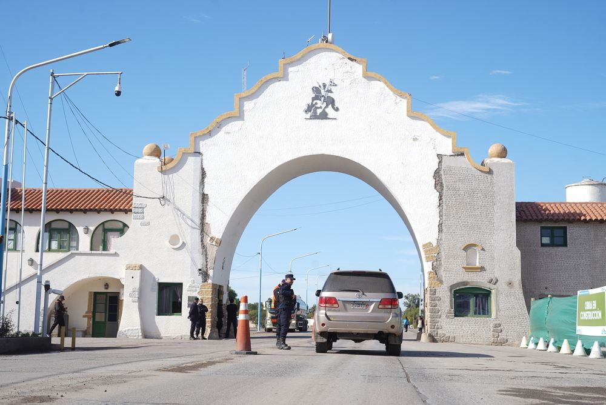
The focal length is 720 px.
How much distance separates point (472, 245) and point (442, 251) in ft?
4.07

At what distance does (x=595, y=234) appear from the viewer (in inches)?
1257

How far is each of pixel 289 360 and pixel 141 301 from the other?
18.0m

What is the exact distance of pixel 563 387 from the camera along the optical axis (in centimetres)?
1041

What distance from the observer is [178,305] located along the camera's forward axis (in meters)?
30.9

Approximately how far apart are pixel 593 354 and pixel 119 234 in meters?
21.8

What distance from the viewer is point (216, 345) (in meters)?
22.6

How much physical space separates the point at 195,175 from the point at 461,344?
43.3 feet

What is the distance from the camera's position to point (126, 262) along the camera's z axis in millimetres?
31359

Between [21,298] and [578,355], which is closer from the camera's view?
[578,355]

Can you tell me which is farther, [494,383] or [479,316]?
[479,316]

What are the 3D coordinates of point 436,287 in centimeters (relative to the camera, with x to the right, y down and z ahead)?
(549, 347, 2973)

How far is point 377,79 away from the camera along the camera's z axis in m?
31.2

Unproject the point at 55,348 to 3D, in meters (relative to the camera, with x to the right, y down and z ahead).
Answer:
(-6.47, 3.83, 18.92)

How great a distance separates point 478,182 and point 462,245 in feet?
9.10

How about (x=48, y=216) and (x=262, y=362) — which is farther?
(x=48, y=216)

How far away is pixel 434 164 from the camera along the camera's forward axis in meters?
30.5

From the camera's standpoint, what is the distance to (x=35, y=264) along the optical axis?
3372cm

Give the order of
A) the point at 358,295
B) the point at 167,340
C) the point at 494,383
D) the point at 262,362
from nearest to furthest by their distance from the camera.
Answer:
the point at 494,383
the point at 262,362
the point at 358,295
the point at 167,340

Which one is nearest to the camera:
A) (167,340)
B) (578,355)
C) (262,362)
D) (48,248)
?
(262,362)

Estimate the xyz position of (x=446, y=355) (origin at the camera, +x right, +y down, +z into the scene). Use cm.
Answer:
(369, 393, 1856)

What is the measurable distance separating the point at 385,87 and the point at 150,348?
16410mm

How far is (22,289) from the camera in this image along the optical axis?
3269 cm
